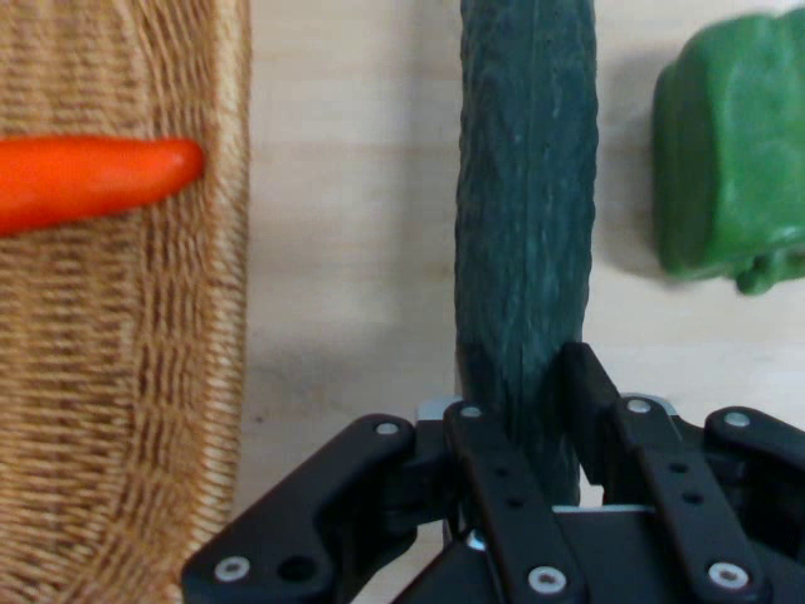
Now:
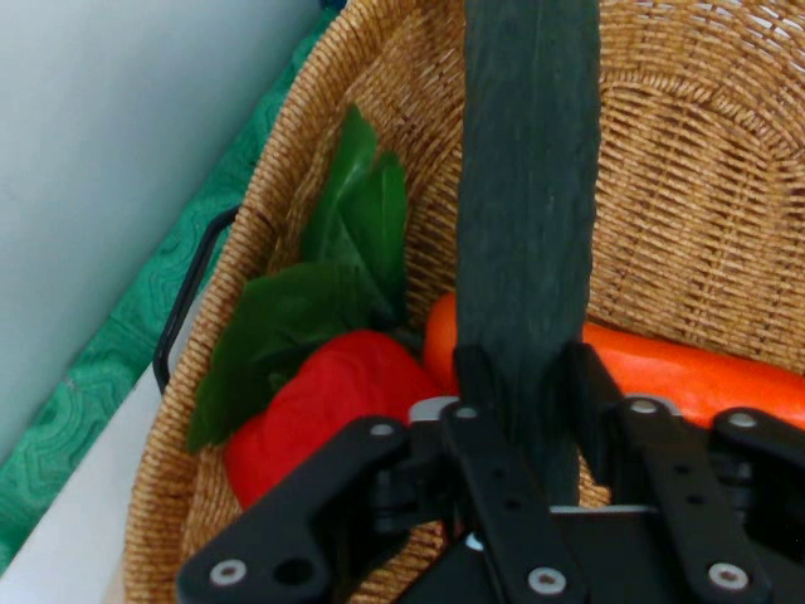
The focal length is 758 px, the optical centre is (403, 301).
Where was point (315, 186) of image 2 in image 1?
out of view
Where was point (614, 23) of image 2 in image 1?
out of view
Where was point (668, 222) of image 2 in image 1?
out of view
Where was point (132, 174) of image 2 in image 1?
out of view
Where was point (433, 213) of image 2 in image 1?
out of view
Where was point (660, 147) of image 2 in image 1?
out of view
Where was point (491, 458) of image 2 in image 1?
on the gripper
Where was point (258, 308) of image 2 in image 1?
out of view
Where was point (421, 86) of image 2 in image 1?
out of view
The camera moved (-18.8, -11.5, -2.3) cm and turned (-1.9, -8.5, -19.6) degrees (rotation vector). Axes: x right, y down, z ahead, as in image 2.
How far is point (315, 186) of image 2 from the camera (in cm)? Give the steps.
Match in image 1: out of view, so can't triangulate
Estimated depth: about 28.7 cm
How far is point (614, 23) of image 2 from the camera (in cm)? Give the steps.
Match in image 1: out of view, so can't triangulate
Estimated depth: about 31.1 cm
